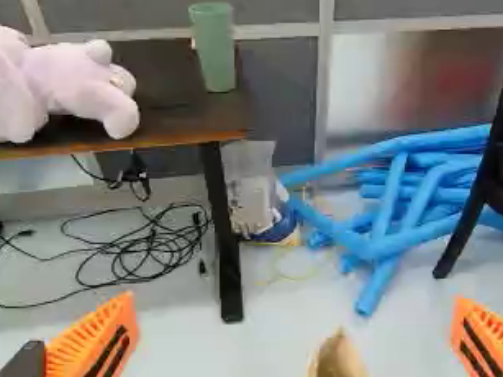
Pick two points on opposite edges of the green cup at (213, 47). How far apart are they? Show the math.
Actual span ≈ 8.7 cm
Edges: (194, 48), (235, 46)
Apparent span = √((235 − 194)² + (48 − 46)²) = 41 px
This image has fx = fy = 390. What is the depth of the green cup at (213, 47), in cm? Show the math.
Depth = focal length × actual span / apparent span = 390 × 8.7 / 41 = 82.8 cm
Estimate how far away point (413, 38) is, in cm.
133.4
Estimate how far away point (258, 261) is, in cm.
137.4
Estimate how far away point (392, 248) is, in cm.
121.5
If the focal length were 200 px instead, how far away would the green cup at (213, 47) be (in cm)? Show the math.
Depth = focal length × actual span / apparent span = 200 × 8.7 / 41 = 42.4 cm
